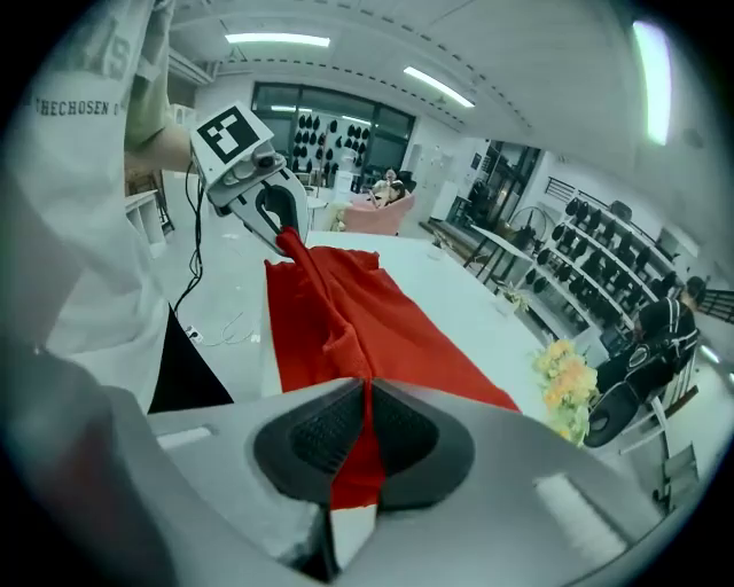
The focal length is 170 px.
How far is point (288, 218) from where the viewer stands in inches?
8.69

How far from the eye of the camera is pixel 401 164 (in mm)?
3636

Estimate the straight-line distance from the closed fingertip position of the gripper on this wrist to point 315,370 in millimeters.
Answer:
106

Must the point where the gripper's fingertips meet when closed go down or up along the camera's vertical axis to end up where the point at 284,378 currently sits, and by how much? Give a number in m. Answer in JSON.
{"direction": "down", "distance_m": 0.045}

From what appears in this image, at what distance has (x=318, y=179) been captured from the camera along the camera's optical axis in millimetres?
3376

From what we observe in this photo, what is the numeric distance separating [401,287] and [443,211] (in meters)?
4.708

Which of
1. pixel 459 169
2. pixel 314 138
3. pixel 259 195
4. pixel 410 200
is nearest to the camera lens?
pixel 259 195

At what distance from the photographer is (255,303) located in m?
1.206

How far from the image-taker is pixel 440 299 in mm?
393

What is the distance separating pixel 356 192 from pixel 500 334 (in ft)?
14.419

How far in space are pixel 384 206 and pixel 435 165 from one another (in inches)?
115.27

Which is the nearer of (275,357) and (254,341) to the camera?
(275,357)

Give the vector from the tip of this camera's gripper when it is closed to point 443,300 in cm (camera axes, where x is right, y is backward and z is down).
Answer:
(18.9, -28.3, -3.9)

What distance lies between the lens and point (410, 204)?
171.8 centimetres

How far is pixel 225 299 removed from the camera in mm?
1157

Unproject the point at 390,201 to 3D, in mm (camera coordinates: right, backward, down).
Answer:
(273, -1790, -1045)

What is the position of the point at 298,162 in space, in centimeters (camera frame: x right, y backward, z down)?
(-145.1, -308.2, -287.0)

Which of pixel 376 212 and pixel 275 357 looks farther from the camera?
pixel 376 212

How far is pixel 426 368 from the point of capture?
22.1 cm

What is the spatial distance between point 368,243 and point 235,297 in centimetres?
124.7

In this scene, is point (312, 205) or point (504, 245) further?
point (504, 245)

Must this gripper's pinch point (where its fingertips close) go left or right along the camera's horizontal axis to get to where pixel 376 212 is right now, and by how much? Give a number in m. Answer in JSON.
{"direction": "right", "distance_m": 0.118}

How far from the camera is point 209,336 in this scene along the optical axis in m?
0.904

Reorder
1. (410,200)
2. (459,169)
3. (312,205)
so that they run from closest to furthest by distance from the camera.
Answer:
(312,205) < (410,200) < (459,169)

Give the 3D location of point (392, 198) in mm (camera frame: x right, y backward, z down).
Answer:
(295, -1763, -1059)

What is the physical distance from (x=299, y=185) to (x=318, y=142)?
4.223 m

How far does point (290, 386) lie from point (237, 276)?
1.639m
